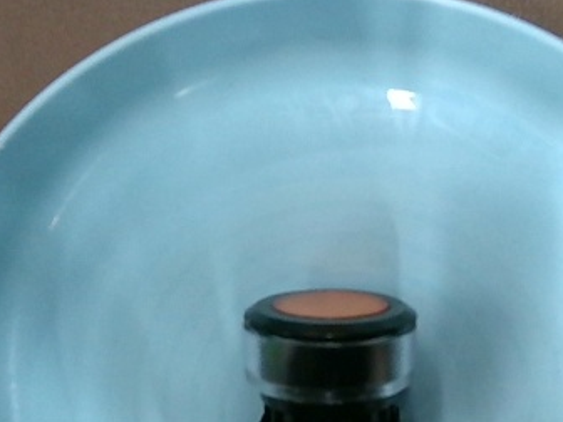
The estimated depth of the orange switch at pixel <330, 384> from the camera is 11.6 centimeters.
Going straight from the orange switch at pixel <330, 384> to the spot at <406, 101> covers 6.1 centimeters.
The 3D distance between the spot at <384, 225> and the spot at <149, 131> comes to 5.4 centimeters.
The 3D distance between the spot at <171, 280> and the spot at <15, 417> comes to 5.0 centimeters.
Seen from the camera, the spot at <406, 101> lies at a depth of 13.8 centimeters.
